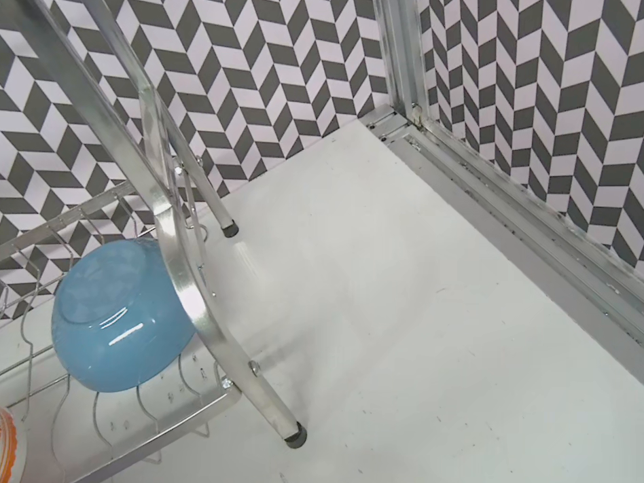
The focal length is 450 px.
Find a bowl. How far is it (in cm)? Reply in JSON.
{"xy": [122, 328], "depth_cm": 29.4}
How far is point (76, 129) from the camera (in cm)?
42.9
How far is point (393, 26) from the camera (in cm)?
47.6
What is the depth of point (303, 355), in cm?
35.3
